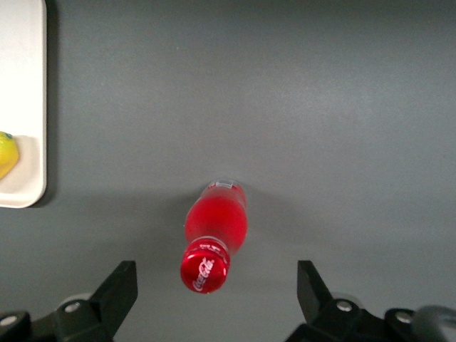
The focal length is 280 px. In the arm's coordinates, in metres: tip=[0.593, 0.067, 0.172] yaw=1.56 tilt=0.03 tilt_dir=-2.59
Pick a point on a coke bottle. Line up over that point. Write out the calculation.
Coke bottle: at (214, 236)
Spot straight below the gripper: (214, 265)
Offset right in the picture ≈ -0.001 m
Offset up in the picture ≈ 0.011 m
Picture right, in the arm's axes = (cos(yaw), sin(yaw)) = (cos(1.56), sin(1.56)) = (0.011, 1.000)
Picture up, in the arm's axes = (-sin(yaw), cos(yaw)) = (-1.000, 0.011)
Move = offset right × picture right + offset up × picture up = -0.001 × (0.011, 1.000) + 0.011 × (-1.000, 0.011) = (-0.011, -0.001) m
New position = tip + move = (0.593, 0.067) + (-0.011, -0.001) = (0.582, 0.066) m
Length of the move = √((-0.011)² + (-0.001)²) = 0.011 m
Lined up already (within 0.02 m)? 0.011 < 0.02, so yes
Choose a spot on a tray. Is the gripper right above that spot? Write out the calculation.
Tray: at (25, 107)
Spot straight below the gripper: (214, 265)
Offset right in the picture ≈ -0.236 m
Offset up in the picture ≈ 0.118 m
Picture right, in the arm's axes = (cos(yaw), sin(yaw)) = (cos(1.56), sin(1.56)) = (0.011, 1.000)
Picture up, in the arm's axes = (-sin(yaw), cos(yaw)) = (-1.000, 0.011)
Move = offset right × picture right + offset up × picture up = -0.236 × (0.011, 1.000) + 0.118 × (-1.000, 0.011) = (-0.121, -0.235) m
New position = tip + move = (0.593, 0.067) + (-0.121, -0.235) = (0.472, -0.168) m
Length of the move = √((-0.121)² + (-0.235)²) = 0.264 m
Lined up (within 0.02 m)? 0.264 ≥ 0.02, so no
